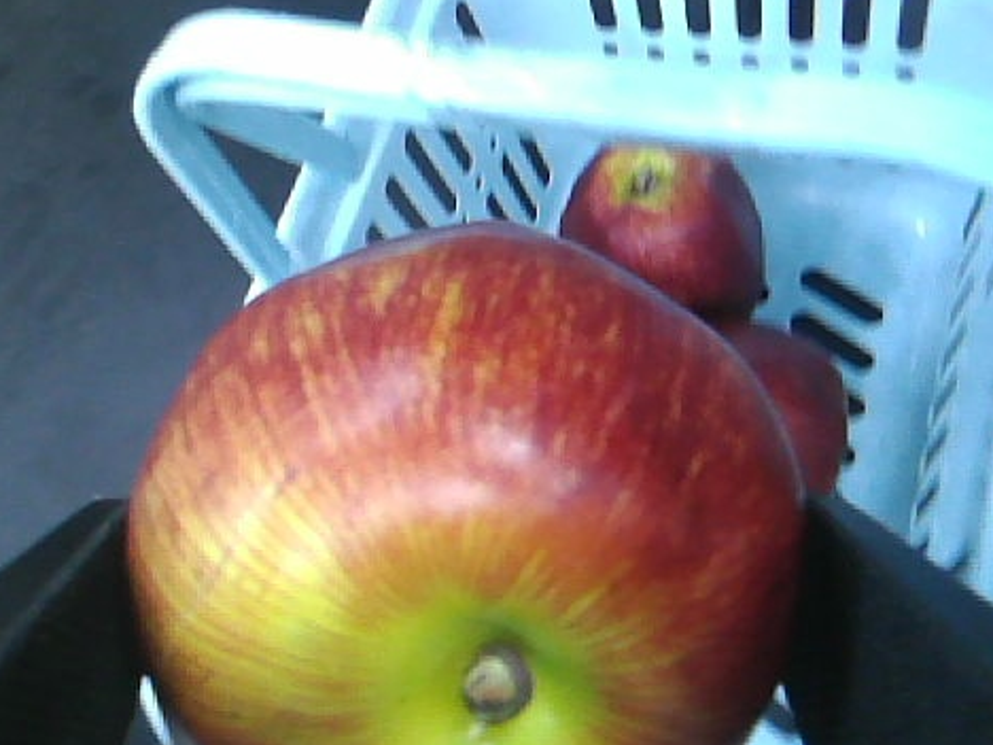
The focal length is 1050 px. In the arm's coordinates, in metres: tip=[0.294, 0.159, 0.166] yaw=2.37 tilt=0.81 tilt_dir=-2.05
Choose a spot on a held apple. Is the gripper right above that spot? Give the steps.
Held apple: pixel (469, 548)
Going straight down, the gripper lands at: (464, 579)
Error right in the image ~ 0.007 m
Error up in the image ~ 0.000 m
Image right, in the arm's axes = (cos(yaw), sin(yaw)) = (cos(2.37), sin(2.37)) = (-0.717, 0.697)
Image up, in the arm's axes = (-sin(yaw), cos(yaw)) = (-0.697, -0.717)
Move = error right * image right + error up * image up = 0.007 * (-0.717, 0.697) + 0.000 * (-0.697, -0.717) = (-0.005, 0.005) m
Target = tip + move = (0.294, 0.159) + (-0.005, 0.005) = (0.289, 0.164) m
Distance to move = sqrt((-0.005)**2 + 0.005**2) = 0.007 m
Lined up (within 0.02 m)? 0.007 < 0.02, so yes
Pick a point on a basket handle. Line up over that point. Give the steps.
Basket handle: pixel (639, 92)
Going straight down, the gripper lands at: (464, 579)
Error right in the image ~ 0.021 m
Error up in the image ~ 0.082 m
Image right, in the arm's axes = (cos(yaw), sin(yaw)) = (cos(2.37), sin(2.37)) = (-0.717, 0.697)
Image up, in the arm's axes = (-sin(yaw), cos(yaw)) = (-0.697, -0.717)
Move = error right * image right + error up * image up = 0.021 * (-0.717, 0.697) + 0.082 * (-0.697, -0.717) = (-0.072, -0.044) m
Target = tip + move = (0.294, 0.159) + (-0.072, -0.044) = (0.222, 0.115) m
Distance to move = sqrt((-0.072)**2 + (-0.044)**2) = 0.084 m
Lined up before moving (within 0.02 m)? 0.084 >= 0.02, so no
